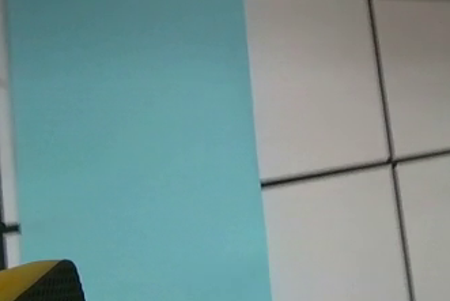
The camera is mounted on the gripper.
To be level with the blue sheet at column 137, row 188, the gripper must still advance 11.7 cm.
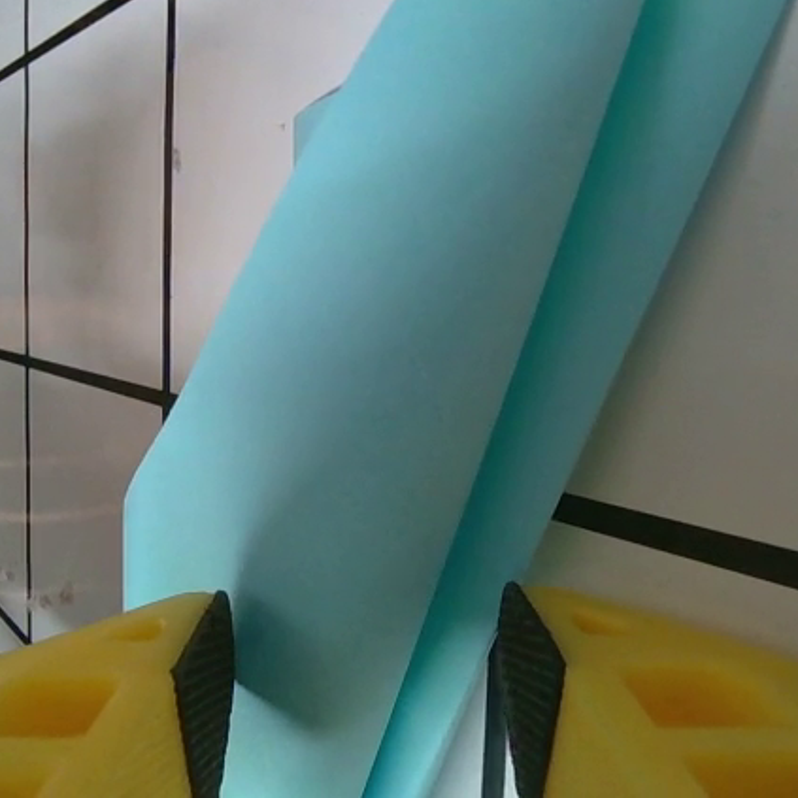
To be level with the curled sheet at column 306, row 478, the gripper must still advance 1.1 cm.
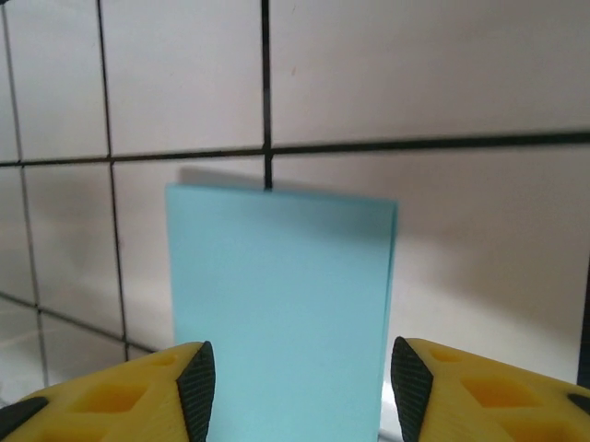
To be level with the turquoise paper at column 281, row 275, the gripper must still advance 4.9 cm.
